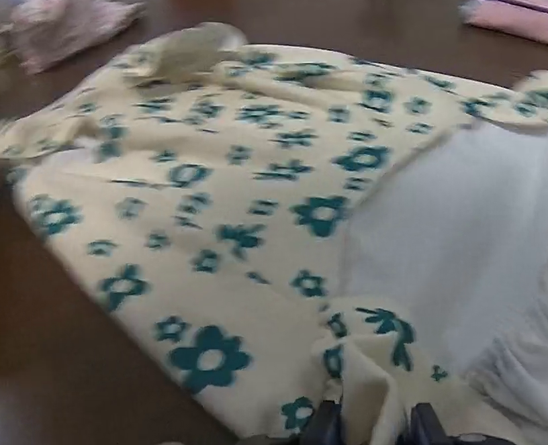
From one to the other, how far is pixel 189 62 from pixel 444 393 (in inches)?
13.58

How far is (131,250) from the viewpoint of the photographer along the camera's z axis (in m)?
0.241

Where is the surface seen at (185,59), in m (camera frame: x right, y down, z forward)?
(-0.079, -0.138, 0.401)

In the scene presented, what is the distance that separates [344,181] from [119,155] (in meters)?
0.157

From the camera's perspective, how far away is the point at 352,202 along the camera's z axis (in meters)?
0.244

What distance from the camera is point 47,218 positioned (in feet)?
0.920

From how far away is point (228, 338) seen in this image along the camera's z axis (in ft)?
0.605

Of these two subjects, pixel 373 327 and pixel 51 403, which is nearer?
pixel 373 327

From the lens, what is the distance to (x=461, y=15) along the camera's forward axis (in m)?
0.511

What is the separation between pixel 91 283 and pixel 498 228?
19.7cm

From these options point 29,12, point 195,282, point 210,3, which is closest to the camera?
point 195,282

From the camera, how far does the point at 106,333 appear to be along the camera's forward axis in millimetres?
209

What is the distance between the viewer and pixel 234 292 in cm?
20.8

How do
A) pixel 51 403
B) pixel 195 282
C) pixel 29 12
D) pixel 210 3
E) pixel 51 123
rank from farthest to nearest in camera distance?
1. pixel 210 3
2. pixel 29 12
3. pixel 51 123
4. pixel 195 282
5. pixel 51 403

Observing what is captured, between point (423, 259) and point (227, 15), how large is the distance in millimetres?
508

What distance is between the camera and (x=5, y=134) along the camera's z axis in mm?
399

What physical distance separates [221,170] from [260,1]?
46.8 cm

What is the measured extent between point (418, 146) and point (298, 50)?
176 mm

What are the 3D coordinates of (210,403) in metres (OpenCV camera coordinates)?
(-0.023, 0.061, 0.162)

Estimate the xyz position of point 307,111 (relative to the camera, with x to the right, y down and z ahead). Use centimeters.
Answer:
(2.1, -7.4, 32.8)

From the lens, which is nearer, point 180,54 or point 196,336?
point 196,336

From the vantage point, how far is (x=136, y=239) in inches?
9.74

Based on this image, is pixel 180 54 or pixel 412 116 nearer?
pixel 412 116
